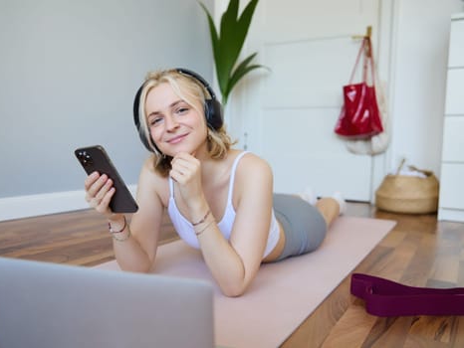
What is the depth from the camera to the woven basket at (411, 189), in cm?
251.0
